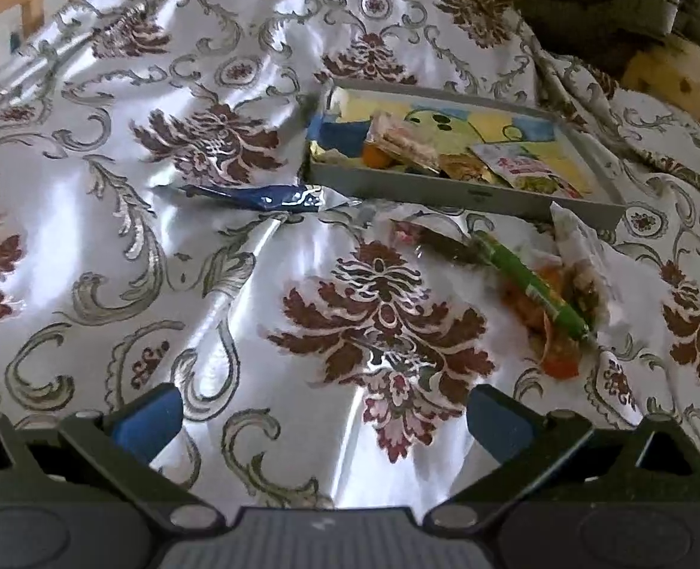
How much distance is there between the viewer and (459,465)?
24.8 centimetres

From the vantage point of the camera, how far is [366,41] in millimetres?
641

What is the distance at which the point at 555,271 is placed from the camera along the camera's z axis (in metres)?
0.378

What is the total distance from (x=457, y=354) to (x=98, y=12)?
718 millimetres

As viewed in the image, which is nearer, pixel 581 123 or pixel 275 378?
pixel 275 378

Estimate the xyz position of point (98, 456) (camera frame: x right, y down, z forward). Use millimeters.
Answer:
(-48, 33, 71)

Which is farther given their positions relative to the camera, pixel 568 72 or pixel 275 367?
pixel 568 72

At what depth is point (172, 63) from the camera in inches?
20.22

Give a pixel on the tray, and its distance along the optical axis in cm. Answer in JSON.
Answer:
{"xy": [464, 191], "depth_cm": 42.3}

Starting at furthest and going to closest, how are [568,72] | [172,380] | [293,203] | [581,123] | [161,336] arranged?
[568,72], [581,123], [293,203], [161,336], [172,380]

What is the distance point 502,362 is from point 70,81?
20.05 inches

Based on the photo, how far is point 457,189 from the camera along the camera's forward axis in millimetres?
420

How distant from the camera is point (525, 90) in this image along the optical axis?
25.78 inches

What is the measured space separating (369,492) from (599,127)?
2.250ft

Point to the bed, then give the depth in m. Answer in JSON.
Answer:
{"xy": [21, 200], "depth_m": 0.238}

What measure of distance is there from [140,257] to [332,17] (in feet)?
1.823

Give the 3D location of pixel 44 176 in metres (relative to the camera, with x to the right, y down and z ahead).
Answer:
(-0.218, -0.077, 0.257)

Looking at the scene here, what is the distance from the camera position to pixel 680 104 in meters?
0.577

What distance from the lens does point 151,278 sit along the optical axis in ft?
0.932
